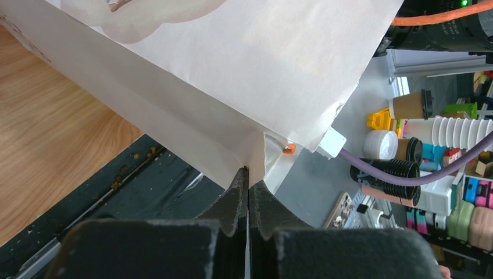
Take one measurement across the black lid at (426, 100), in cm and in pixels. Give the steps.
Real span ≈ 7.2 cm
Opposite edges: (426, 90), (428, 116)
Apparent span = √((428 - 426)² + (116 - 90)²) = 26 px
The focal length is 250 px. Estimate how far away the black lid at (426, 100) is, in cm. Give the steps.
Distance from the camera = focal length × real span / apparent span = 250 × 7.2 / 26 = 69.2 cm
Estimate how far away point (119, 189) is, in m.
0.310
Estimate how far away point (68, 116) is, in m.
0.265
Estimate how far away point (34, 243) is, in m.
0.271
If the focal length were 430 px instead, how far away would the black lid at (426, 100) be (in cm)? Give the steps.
Distance from the camera = focal length × real span / apparent span = 430 × 7.2 / 26 = 119.1 cm
